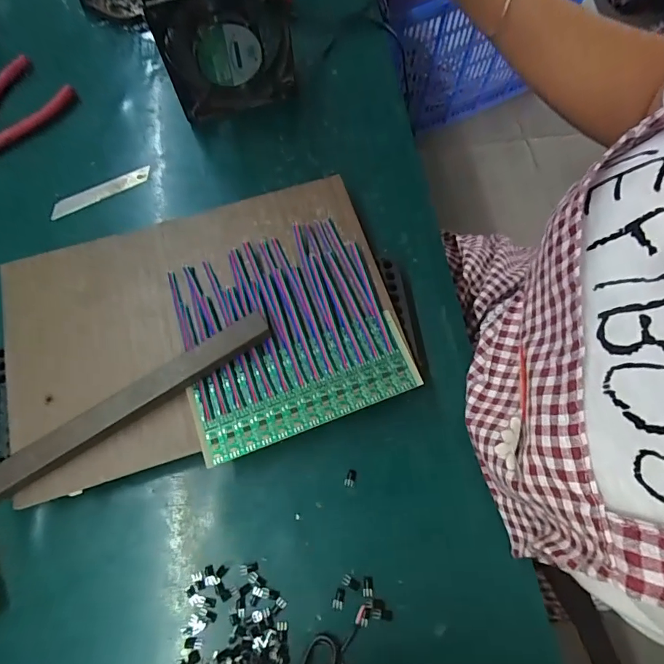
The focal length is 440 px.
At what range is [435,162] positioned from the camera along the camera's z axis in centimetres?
140.6

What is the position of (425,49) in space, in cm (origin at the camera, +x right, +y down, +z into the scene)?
(23.5, -70.7, 111.2)

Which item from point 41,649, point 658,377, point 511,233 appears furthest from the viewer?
point 511,233

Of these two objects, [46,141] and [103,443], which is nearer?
[103,443]

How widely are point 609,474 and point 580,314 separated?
73 mm

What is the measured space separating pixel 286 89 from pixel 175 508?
41.9 centimetres

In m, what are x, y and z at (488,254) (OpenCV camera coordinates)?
(0.177, -0.087, 0.499)

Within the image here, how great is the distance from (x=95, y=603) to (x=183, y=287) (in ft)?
0.773

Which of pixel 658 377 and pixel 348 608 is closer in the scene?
pixel 658 377

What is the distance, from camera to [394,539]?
1.054 feet

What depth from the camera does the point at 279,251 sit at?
0.374 metres

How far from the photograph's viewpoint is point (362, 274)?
0.368 meters

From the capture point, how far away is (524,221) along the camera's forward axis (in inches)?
54.17

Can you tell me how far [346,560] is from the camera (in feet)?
1.036

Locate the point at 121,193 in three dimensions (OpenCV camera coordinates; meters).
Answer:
(-0.208, -0.137, 0.438)

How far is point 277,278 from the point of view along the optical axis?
360 millimetres

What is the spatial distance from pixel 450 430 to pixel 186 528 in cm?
21.1

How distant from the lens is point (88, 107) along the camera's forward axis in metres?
0.480

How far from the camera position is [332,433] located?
1.146 feet

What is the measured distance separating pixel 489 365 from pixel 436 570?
0.150 m

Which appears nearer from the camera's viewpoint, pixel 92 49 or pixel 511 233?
pixel 92 49

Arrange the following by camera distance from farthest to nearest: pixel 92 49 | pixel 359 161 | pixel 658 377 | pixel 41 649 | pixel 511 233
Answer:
pixel 511 233 > pixel 92 49 > pixel 359 161 > pixel 41 649 > pixel 658 377

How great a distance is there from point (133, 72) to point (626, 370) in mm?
560
